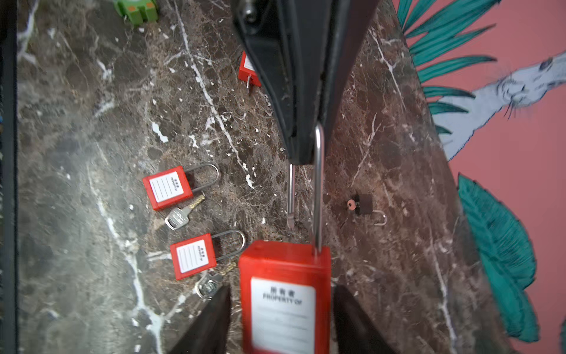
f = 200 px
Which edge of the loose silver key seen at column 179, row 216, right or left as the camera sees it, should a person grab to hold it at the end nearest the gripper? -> right
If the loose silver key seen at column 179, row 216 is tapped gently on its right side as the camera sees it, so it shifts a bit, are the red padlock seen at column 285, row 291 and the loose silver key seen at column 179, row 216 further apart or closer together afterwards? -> further apart
